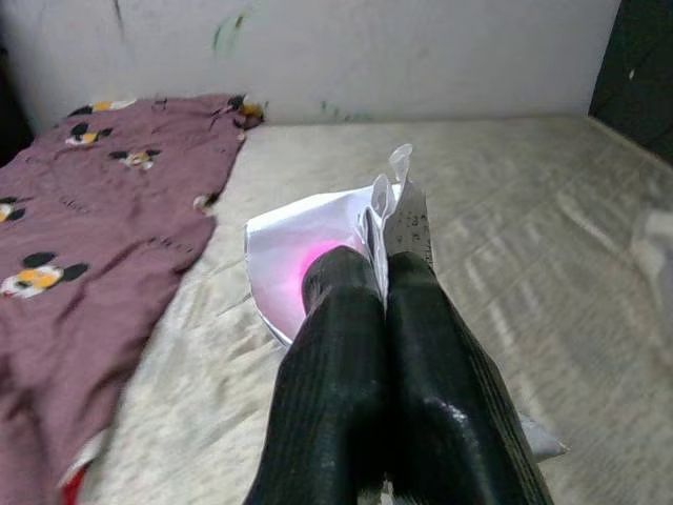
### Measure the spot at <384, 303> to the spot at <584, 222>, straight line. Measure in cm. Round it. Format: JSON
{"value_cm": 92}

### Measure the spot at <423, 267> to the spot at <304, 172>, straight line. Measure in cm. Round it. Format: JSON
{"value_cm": 101}

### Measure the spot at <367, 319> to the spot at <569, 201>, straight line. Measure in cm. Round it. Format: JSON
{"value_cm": 99}

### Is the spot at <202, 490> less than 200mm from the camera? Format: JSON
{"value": false}

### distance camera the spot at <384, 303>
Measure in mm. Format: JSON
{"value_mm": 77}

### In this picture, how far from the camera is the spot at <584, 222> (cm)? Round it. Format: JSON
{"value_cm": 85}

